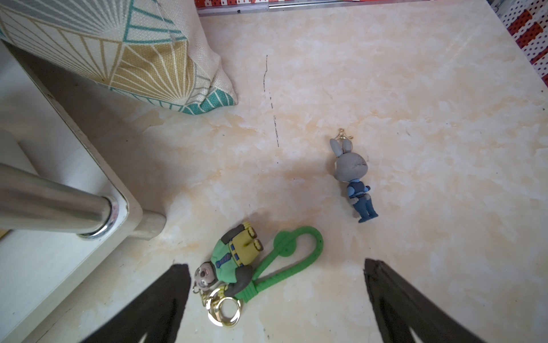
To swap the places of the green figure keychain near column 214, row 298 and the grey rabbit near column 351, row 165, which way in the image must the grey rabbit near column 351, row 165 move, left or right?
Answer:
left
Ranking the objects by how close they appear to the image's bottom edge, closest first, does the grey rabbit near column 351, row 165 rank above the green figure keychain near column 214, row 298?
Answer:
no
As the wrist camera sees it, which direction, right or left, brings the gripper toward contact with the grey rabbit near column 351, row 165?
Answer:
right
